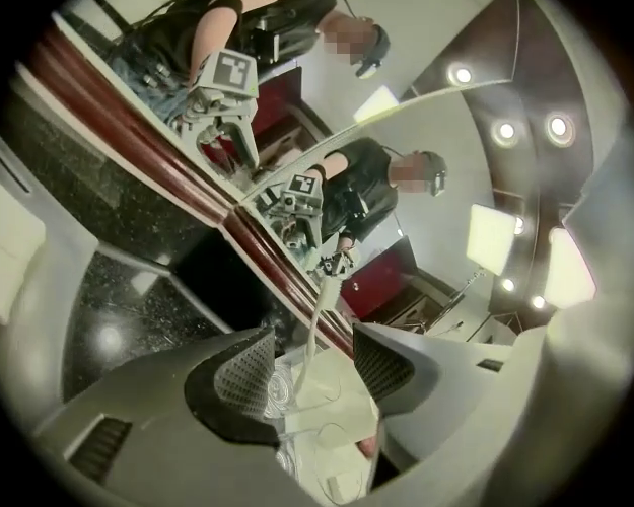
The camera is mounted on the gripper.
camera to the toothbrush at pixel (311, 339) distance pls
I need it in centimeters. 14.8 cm
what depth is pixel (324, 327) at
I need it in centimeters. 20.6 cm
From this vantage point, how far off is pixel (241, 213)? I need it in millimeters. 142 mm
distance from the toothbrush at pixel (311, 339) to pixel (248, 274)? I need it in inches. 3.9 in
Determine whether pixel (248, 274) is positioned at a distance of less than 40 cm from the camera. Yes
